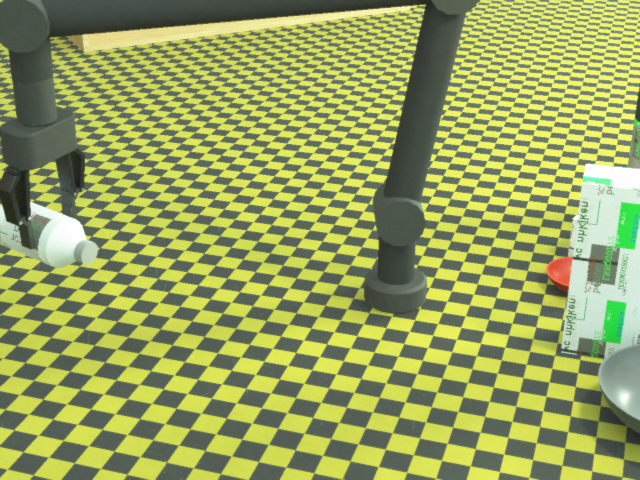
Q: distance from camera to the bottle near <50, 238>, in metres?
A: roughly 1.33 m
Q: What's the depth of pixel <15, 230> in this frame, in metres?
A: roughly 1.35 m
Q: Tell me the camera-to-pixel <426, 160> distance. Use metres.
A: roughly 1.31 m
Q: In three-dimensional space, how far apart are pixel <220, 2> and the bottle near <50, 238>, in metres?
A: roughly 0.37 m
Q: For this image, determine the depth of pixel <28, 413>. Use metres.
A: roughly 1.18 m
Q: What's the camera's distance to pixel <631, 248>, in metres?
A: roughly 1.21 m
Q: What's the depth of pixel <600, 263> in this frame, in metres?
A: roughly 1.23 m
